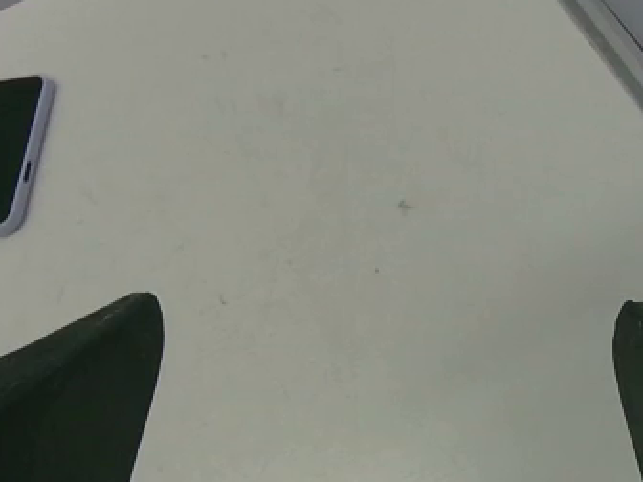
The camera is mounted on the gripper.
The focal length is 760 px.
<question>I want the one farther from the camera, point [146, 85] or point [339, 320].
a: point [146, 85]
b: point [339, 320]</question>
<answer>a: point [146, 85]</answer>
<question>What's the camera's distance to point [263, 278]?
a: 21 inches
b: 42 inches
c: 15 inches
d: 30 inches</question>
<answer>a: 21 inches</answer>
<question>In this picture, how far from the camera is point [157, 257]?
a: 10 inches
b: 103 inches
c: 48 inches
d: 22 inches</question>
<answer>d: 22 inches</answer>
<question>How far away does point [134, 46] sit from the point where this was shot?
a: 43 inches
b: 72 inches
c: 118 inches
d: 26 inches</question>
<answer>d: 26 inches</answer>
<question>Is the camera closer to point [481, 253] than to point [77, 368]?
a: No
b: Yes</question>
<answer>a: No</answer>
